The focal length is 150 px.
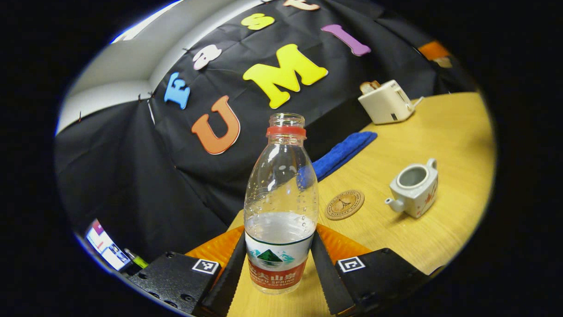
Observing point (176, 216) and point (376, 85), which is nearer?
point (376, 85)

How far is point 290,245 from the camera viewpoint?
0.270 ft

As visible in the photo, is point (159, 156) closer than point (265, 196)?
No

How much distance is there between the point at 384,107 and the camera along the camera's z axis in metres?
0.423

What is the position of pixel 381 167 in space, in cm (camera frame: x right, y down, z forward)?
(25.4, 2.4, 31.2)

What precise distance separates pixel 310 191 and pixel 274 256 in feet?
0.195

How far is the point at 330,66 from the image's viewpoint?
1.759 feet

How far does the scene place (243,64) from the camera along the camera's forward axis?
2.013 feet

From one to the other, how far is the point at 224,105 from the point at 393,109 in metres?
0.775

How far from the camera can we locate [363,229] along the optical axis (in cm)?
18.1

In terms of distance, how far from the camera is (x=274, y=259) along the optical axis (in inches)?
3.15

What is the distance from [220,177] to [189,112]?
1.624 feet

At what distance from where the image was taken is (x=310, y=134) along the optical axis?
2.080 feet

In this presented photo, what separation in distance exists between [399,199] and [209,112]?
0.867 metres

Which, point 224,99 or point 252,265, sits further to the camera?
point 224,99

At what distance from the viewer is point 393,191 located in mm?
136

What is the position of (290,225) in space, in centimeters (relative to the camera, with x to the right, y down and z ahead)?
(0.6, 4.9, 8.6)

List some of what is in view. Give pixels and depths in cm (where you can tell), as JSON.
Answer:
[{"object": "white teapot", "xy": [414, 187]}, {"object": "clear water bottle", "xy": [281, 199]}, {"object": "folded blue cloth", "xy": [344, 150]}, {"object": "round coaster", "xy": [345, 204], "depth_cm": 27.5}, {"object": "wooden table", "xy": [448, 133]}, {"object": "white toaster", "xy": [385, 101], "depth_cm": 39.4}]
